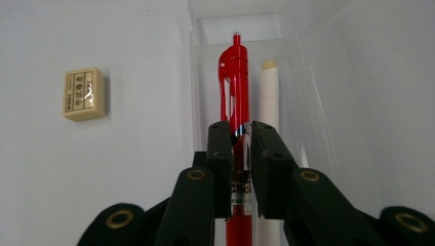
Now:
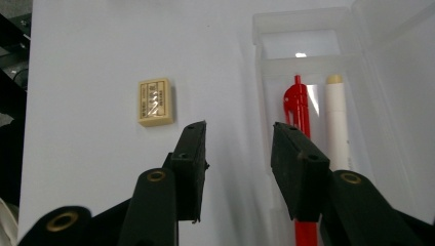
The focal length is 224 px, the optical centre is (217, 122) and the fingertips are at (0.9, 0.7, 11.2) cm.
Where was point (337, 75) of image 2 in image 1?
[271, 60]
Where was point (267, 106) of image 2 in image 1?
[203, 96]
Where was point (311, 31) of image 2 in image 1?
[254, 14]
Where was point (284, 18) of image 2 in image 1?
[225, 1]
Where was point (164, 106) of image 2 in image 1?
[92, 98]
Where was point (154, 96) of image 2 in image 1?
[81, 88]
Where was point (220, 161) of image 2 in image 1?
[154, 154]
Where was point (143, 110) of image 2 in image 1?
[68, 103]
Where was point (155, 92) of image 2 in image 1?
[82, 84]
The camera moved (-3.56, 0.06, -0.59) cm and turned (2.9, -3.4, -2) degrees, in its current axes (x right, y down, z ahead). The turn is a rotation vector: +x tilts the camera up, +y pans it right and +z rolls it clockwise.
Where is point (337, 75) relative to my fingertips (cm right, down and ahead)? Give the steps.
In image 1: (271, 60)
Lens distortion: small
With the camera's turn undone = (271, 60) rotated by (-2.9, 3.4, 2) degrees = (286, 73)
Parallax in x = 286 - 337 = -51 px
Pixels from centre = 286 - 217 = 69 px
Depth = (focal length × move right - pixels from centre × move ahead) / parallax = (224 × (-3.56) - 69 × (-0.59)) / (-51) = (-797.44 - (-40.71)) / (-51) = -756.73 / (-51) = 14.8 cm
Right of the camera = (x - centre x) × depth / focal length = (337 - 217) × 14.8 / 224 = 7.9 cm
Down from the camera = (y - centre y) × depth / focal length = (75 - 122) × 14.8 / 224 = -3.1 cm
Offset = (right, down, depth) - fingertips = (7.9, -3.1, 14.8) - (0.9, 0.7, 11.2) = (7.0, -3.8, 3.6) cm
Between the fingers? no
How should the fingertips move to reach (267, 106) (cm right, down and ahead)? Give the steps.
In image 1: (203, 96)
Lens distortion: small
With the camera's turn undone = (203, 96) rotated by (-2.9, 3.4, 2) degrees = (217, 107)
Parallax in x = 217 - 267 = -50 px
Pixels from centre = 217 - 217 = 0 px
Depth = (focal length × move right - pixels from centre × move ahead) / parallax = (224 × (-3.56) - 0 × (-0.59)) / (-50) = (-797.44 - 0) / (-50) = -797.44 / (-50) = 15.9 cm
Right of the camera = (x - centre x) × depth / focal length = (267 - 217) × 15.9 / 224 = 3.5 cm
Down from the camera = (y - centre y) × depth / focal length = (106 - 122) × 15.9 / 224 = -1.1 cm
Offset = (right, down, depth) - fingertips = (3.5, -1.1, 15.9) - (0.9, 0.7, 11.2) = (2.6, -1.8, 4.7) cm
Between the fingers? no
